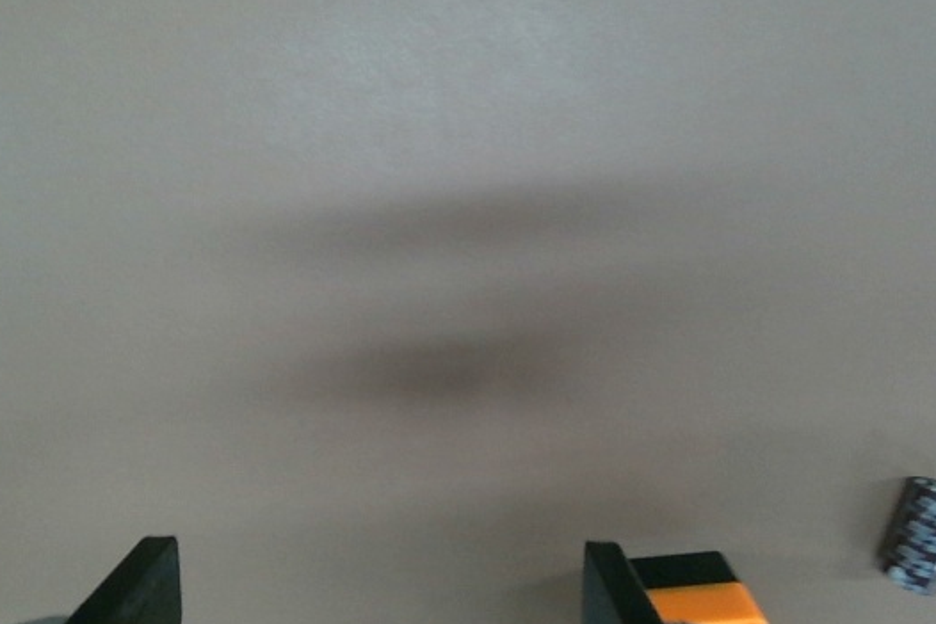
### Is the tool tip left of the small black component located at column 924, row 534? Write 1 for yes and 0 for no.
1

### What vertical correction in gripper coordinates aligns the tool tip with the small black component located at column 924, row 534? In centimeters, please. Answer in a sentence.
The up/down move of the end effector in its own frame that lines it up with the small black component located at column 924, row 534 is 9.7 cm down.

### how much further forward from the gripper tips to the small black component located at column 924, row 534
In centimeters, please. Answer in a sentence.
Moving straight along its axis, the tool tip reaches the level of the small black component located at column 924, row 534 after 21.7 cm.

